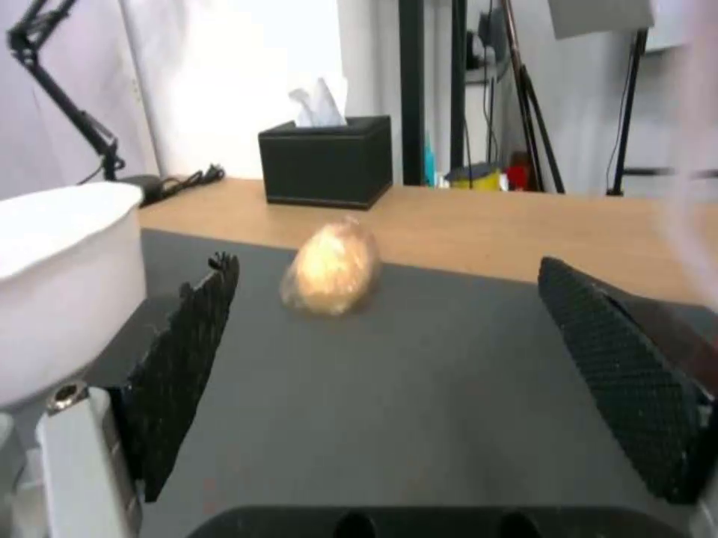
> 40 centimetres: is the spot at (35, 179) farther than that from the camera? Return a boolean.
true
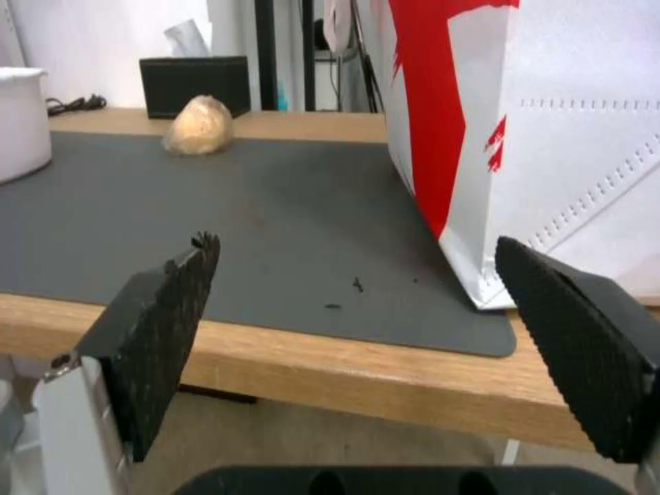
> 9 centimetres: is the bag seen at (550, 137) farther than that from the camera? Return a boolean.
true
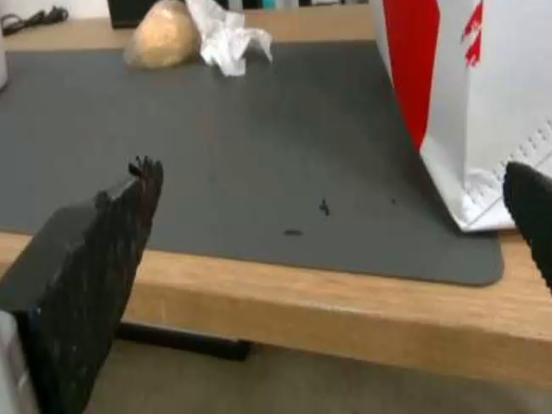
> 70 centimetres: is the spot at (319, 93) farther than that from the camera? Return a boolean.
false
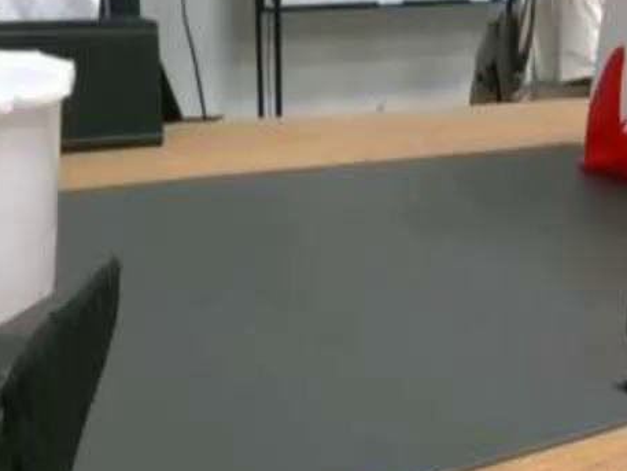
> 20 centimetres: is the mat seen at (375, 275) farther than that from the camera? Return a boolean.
true
